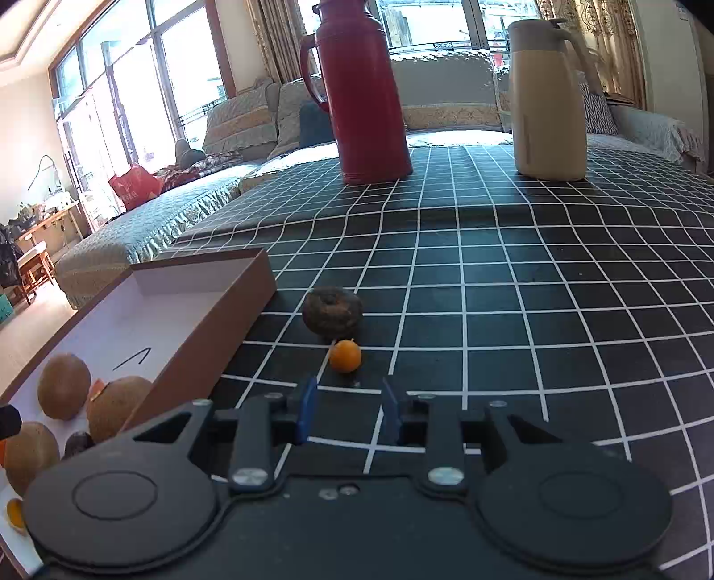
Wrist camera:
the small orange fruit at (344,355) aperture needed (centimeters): 2
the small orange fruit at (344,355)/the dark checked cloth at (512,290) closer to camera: small orange fruit
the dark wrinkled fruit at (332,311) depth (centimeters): 24
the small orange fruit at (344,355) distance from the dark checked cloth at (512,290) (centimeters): 15
